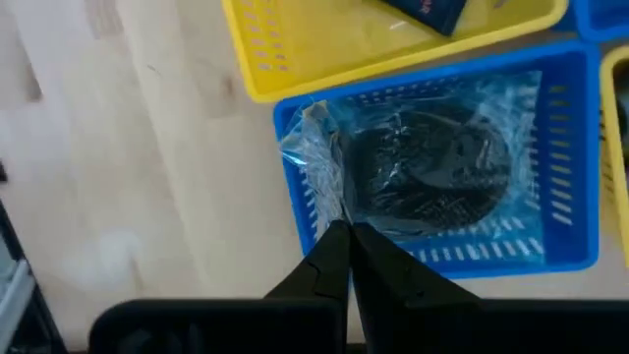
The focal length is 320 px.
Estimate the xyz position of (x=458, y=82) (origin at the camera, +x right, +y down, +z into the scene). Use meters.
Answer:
(0.072, -0.050, 0.164)

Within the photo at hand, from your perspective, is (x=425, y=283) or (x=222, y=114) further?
(x=222, y=114)

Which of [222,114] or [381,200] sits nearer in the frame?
[381,200]

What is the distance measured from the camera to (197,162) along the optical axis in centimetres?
25.9

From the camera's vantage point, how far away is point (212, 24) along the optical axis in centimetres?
22.9

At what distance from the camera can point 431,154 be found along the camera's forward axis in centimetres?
17.2

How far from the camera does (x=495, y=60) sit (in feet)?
0.491

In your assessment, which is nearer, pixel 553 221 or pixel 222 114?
pixel 553 221

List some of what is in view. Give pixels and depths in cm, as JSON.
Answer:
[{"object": "round grey pouch", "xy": [431, 177], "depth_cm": 17.4}]

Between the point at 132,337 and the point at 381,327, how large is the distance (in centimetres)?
5.2

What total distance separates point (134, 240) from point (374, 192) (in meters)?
0.233

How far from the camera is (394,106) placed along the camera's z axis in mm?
172

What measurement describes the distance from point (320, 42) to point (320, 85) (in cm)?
6.5

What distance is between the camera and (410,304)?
0.187 ft

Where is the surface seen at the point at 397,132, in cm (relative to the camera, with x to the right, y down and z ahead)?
(4.3, -2.6, 17.3)

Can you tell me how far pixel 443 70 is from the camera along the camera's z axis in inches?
6.07

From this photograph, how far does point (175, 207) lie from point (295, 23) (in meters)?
0.177

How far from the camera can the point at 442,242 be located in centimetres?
18.6
